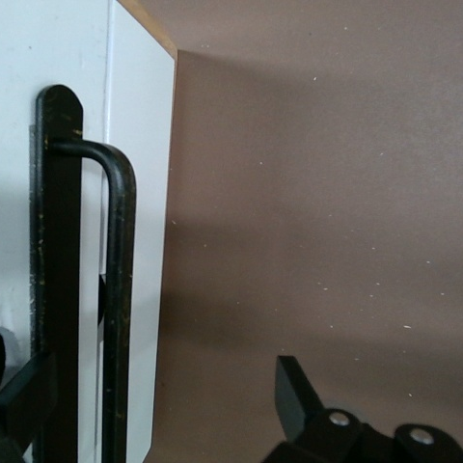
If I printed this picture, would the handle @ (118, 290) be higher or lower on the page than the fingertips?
higher
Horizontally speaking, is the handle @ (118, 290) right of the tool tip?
no
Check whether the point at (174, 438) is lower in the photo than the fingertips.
yes
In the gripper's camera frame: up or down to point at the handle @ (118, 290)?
up
